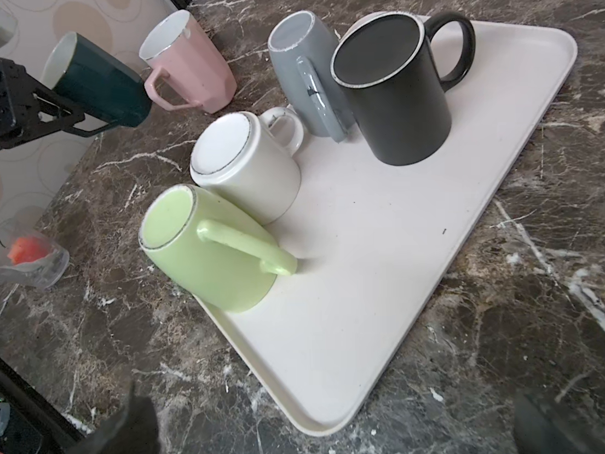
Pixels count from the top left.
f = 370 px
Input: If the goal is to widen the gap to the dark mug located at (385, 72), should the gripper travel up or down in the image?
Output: down
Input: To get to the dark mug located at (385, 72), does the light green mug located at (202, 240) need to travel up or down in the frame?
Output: up
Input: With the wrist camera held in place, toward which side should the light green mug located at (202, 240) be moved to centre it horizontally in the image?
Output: right
